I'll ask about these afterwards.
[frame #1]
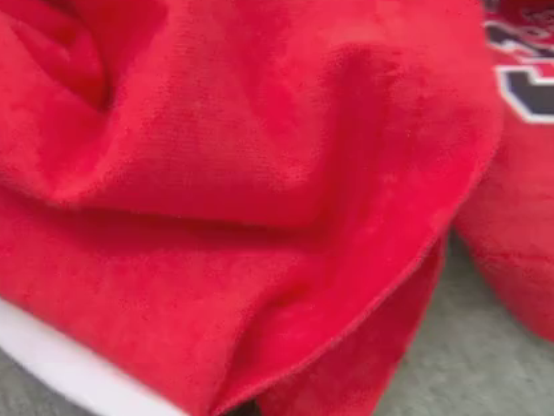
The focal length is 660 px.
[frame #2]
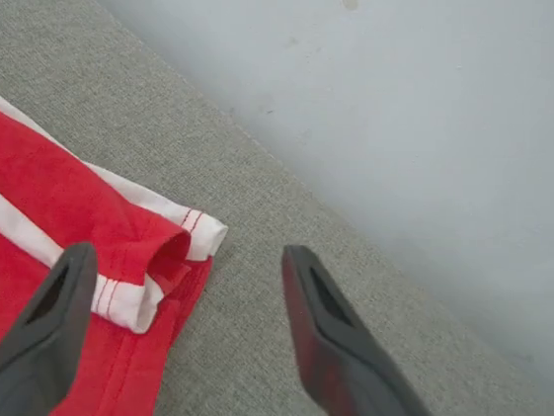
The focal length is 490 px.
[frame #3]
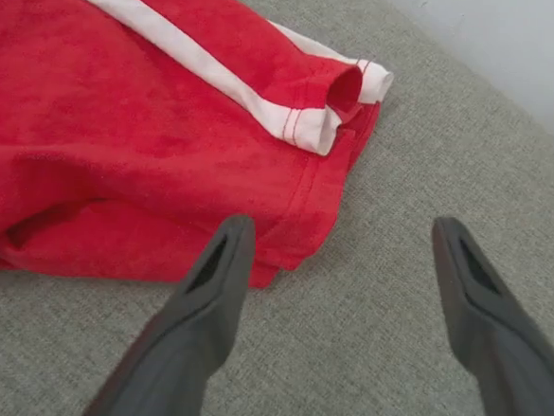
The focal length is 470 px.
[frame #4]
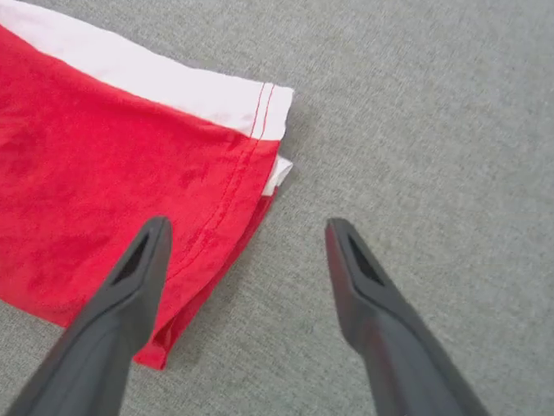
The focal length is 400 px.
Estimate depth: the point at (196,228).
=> Roughly 201 millimeters
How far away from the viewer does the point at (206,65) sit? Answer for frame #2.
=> Roughly 389 millimeters
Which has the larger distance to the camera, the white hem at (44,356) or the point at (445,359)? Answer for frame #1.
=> The point at (445,359)
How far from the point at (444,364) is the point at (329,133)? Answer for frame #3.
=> Roughly 112 millimeters
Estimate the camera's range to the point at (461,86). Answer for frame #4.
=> Roughly 258 millimeters
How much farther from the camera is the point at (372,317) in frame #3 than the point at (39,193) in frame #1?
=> 112 millimeters
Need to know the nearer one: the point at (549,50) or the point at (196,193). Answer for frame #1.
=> The point at (196,193)
